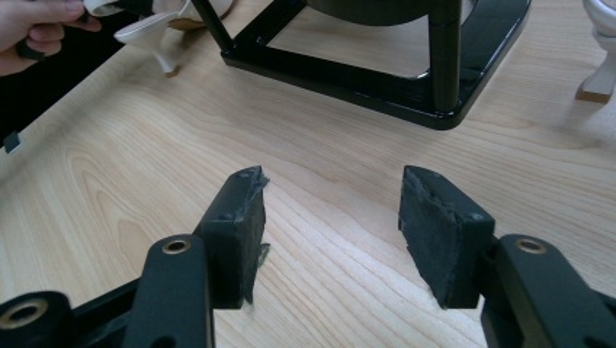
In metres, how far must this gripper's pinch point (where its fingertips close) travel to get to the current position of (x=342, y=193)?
0.10

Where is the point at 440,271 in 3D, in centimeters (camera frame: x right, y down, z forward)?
(3.4, 2.5, 7.9)

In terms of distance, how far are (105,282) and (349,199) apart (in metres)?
0.20

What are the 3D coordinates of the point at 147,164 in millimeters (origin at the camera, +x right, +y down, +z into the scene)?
(-156, -9, 307)

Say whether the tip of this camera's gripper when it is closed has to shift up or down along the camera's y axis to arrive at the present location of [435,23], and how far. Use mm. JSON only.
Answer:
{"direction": "up", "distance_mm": 84}

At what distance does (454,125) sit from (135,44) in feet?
1.19

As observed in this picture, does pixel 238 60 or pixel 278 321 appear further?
pixel 238 60

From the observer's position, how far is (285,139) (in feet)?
0.86

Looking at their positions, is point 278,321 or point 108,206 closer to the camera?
point 278,321

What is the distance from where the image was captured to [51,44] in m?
0.36

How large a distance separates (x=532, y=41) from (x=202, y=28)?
1.269 ft

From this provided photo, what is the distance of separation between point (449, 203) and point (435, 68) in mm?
132

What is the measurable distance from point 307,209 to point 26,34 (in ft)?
1.22

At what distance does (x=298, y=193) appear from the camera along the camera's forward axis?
226 mm

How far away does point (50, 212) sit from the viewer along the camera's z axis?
0.32m

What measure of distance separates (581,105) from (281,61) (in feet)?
0.77

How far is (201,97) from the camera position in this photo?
33.9 centimetres

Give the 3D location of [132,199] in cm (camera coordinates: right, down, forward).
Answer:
(-15.8, 2.3, 28.5)

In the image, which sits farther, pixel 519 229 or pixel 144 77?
pixel 144 77

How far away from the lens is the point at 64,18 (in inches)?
13.53

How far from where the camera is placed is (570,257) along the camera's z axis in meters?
0.15

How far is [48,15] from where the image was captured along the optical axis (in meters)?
0.34

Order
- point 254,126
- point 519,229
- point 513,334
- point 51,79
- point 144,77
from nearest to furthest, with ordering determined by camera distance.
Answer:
point 513,334 → point 519,229 → point 254,126 → point 144,77 → point 51,79

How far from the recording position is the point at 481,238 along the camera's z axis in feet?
0.23

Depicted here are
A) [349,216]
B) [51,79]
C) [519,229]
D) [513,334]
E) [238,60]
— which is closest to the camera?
[513,334]

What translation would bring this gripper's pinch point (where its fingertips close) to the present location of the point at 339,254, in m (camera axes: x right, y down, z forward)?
(0.011, 0.043, 0.079)

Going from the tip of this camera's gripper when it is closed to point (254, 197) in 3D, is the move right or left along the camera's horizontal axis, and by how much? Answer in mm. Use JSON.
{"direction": "left", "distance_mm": 23}
